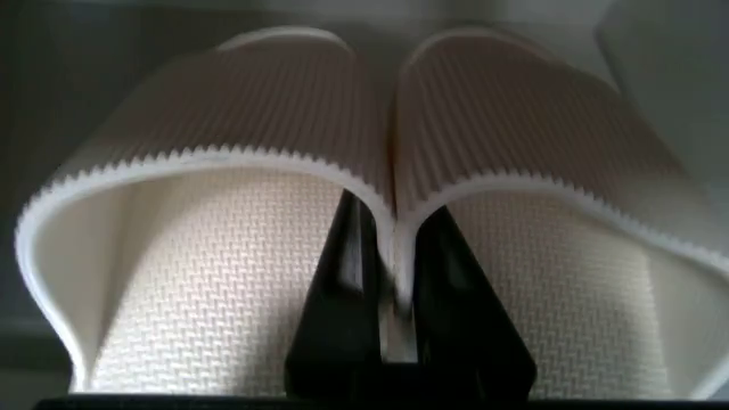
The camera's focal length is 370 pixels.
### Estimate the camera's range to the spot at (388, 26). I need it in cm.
approximately 23.2 cm

